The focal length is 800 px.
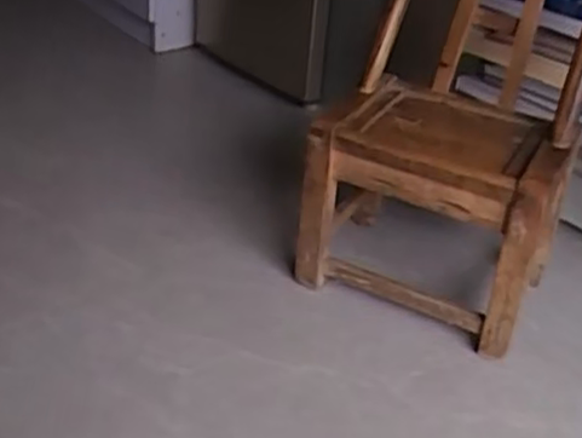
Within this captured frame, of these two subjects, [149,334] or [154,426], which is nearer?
[154,426]

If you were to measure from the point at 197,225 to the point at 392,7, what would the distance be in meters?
0.640

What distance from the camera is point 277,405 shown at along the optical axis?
118.6 centimetres

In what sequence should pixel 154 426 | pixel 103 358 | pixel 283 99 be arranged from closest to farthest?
pixel 154 426
pixel 103 358
pixel 283 99

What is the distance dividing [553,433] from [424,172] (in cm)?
43.6

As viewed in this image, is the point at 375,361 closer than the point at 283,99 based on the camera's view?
Yes

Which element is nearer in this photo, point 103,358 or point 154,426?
point 154,426

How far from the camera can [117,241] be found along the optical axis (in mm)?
1463

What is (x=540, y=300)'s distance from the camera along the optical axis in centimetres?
143.4

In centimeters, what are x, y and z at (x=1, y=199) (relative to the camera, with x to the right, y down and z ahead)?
(-59.9, -4.1, 165.4)

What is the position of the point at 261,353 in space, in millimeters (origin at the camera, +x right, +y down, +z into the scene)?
(-46, 212, 1278)

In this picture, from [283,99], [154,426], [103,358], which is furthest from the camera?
[283,99]

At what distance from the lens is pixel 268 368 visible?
4.113 feet

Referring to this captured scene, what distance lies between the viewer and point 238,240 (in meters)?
1.631

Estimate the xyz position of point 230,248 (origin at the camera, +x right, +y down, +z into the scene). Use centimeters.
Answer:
(-12.0, 5.8, 159.0)

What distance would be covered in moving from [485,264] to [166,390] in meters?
0.700

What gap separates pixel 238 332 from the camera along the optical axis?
1.328 metres

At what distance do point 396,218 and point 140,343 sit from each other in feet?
1.917

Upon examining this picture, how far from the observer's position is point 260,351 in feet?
4.199

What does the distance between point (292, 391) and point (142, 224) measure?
0.478m

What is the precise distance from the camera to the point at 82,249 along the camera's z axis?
1.483m

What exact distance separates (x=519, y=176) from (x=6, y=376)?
2.686 ft

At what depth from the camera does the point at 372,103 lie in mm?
1383
